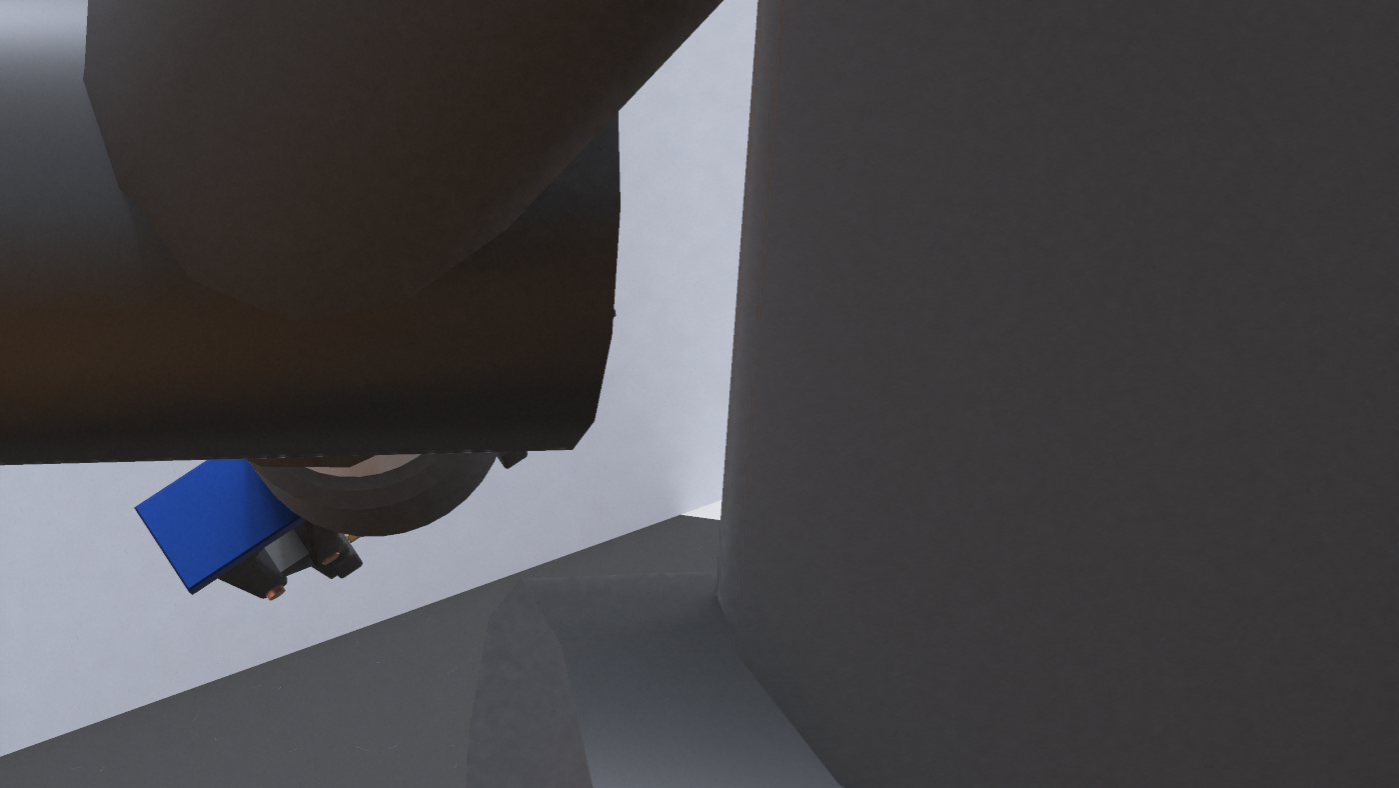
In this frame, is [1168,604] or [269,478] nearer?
[1168,604]

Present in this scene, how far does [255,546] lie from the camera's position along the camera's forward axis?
640mm

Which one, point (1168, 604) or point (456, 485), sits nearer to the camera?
point (1168, 604)

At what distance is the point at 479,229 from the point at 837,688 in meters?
0.192

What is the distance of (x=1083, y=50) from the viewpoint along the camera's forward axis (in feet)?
0.674

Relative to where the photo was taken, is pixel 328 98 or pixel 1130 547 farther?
pixel 328 98

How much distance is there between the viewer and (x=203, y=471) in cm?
64.3

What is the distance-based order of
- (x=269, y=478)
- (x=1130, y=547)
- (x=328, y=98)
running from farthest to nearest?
(x=269, y=478), (x=328, y=98), (x=1130, y=547)

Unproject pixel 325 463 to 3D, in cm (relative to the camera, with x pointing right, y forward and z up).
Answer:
(-6.7, 52.9, -1.2)

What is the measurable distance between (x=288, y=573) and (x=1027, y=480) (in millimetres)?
497

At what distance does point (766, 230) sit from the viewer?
0.234 meters

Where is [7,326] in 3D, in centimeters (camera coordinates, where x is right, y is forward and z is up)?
(-9.9, 42.6, 1.0)

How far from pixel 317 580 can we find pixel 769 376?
4030 millimetres

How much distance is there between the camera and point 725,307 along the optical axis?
200.27 inches

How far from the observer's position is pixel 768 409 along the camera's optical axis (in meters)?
0.237

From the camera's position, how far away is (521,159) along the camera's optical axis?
384 mm

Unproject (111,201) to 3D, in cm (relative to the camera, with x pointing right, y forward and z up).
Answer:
(-8.4, 42.2, 2.7)

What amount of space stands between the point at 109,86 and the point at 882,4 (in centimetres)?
22.0

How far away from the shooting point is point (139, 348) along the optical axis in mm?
432

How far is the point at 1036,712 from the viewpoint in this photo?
0.734ft

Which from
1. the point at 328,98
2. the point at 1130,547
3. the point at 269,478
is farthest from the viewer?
the point at 269,478

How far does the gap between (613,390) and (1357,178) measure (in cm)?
461.3

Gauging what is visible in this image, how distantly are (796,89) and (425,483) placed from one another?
0.386m
